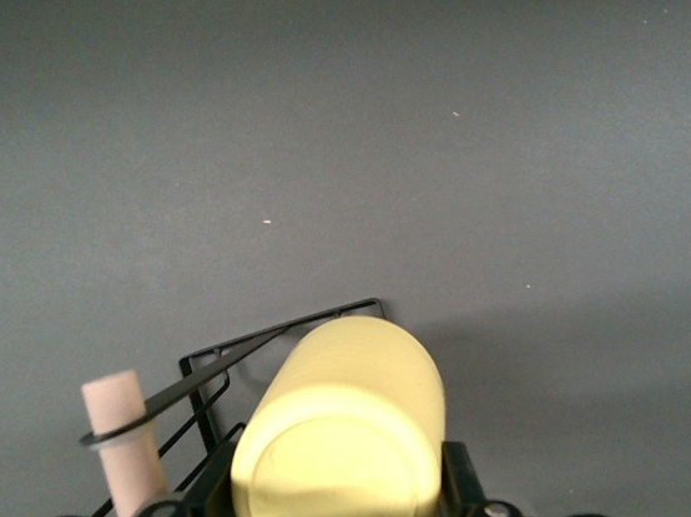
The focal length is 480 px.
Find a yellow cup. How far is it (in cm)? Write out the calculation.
Location: (338, 470)
Endpoints: (238, 446), (439, 460)
Size in the image = sqrt((439 - 238)^2 + (460 - 446)^2) = 201 px
Actual size: about 5.4 cm
Depth = focal length * actual size / size in the image = 480 * 5.4 / 201 = 12.9 cm
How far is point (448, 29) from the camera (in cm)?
28.1
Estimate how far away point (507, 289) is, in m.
0.290
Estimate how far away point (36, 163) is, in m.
0.303
